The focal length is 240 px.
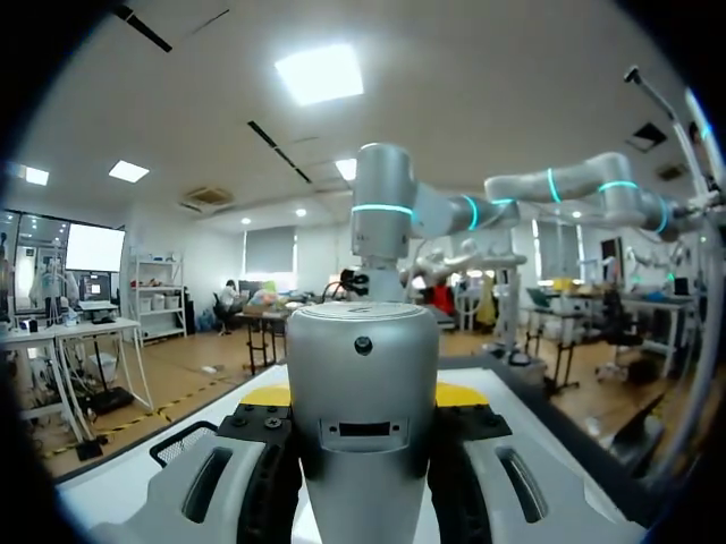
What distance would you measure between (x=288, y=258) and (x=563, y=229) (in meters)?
6.067

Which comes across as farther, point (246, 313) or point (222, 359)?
point (222, 359)

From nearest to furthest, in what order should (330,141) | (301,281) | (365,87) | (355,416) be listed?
(355,416), (365,87), (330,141), (301,281)

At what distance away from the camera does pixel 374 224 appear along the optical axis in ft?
1.162

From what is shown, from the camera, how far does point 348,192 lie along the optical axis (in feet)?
12.693

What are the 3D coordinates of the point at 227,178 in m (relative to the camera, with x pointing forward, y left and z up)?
(2.943, 2.133, 1.542)

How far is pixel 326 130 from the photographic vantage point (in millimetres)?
2210

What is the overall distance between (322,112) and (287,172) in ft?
4.679

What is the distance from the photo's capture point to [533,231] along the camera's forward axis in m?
4.533

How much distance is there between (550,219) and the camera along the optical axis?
3.956 meters

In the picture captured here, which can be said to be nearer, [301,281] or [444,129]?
[444,129]

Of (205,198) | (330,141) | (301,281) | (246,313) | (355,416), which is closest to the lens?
(355,416)

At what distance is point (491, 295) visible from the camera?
4.032 meters

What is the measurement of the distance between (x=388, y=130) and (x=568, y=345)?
2.819 meters

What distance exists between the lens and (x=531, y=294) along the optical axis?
2146mm

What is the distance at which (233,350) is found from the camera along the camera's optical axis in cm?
320.1

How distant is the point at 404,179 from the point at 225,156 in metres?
3.097

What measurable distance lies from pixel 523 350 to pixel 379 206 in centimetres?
225.7

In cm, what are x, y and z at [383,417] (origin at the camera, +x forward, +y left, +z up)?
(6.7, -0.5, -4.3)

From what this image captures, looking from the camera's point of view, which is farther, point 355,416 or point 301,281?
point 301,281

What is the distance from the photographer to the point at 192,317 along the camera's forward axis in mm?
4050

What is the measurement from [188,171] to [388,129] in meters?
2.787

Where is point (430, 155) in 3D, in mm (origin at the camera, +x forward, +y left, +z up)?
(2772, -808, 1631)
